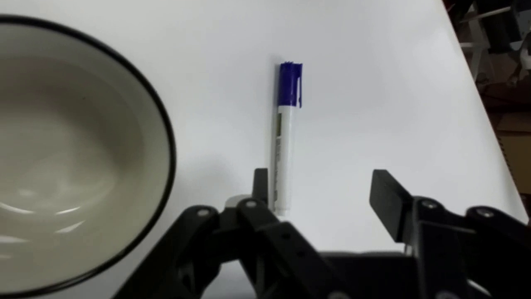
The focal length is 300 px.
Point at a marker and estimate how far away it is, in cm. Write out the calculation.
Position in the image: (290, 78)
Endpoints: (282, 215), (292, 62)
Apparent size = √((292 − 282)² + (215 − 62)²) = 153 px
Real size ≈ 13.4 cm
Distance = focal length × real size / apparent size = 300 × 13.4 / 153 = 26.3 cm
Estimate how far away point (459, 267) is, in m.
0.082
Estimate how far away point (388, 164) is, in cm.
35.7
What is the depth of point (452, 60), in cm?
42.7
